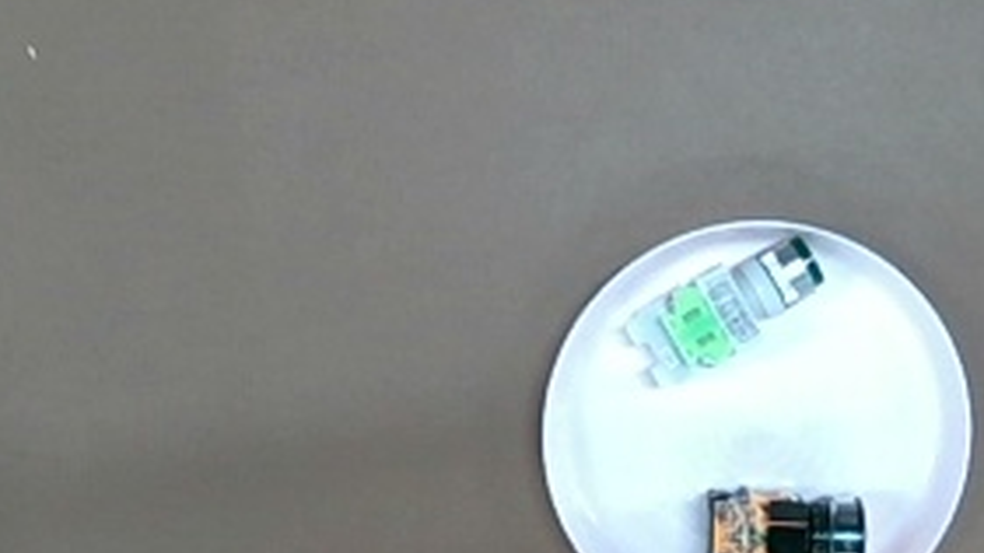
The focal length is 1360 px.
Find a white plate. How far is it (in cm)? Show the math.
Location: (849, 400)
Edges: (544, 432), (968, 432)
Size in pixels = 968 - 544 = 424 px
Real size: about 18.4 cm
Depth = focal length * real size / size in pixels = 1360 * 18.4 / 424 = 59.0 cm
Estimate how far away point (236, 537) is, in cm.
60.7
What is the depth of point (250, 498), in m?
0.605
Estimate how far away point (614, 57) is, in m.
0.581
